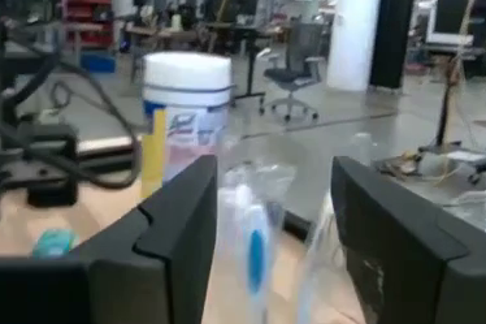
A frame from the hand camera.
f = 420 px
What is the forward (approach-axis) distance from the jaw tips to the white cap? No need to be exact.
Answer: It's 38 centimeters.
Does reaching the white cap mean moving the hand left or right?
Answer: Should be left.
